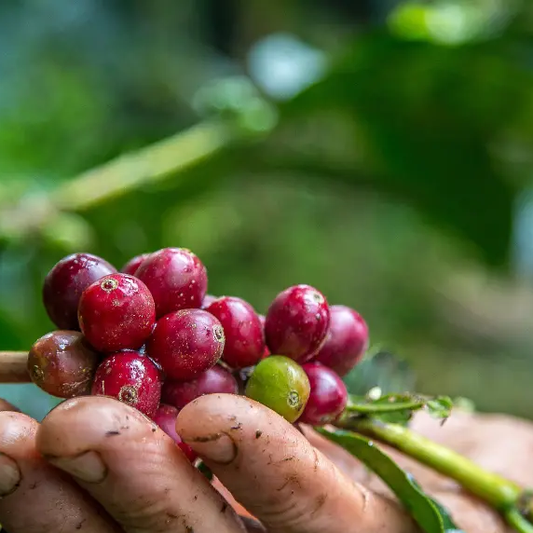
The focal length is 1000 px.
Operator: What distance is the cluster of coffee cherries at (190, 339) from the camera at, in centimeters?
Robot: 18.1cm
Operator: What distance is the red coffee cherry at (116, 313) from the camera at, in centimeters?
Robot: 17.8cm
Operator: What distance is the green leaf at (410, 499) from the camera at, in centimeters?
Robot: 20.2cm
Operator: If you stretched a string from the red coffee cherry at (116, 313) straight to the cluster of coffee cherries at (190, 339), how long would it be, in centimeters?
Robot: 1.4cm
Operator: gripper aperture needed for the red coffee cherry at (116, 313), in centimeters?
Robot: 1.4cm
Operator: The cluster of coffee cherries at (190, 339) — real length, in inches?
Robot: 2.3in
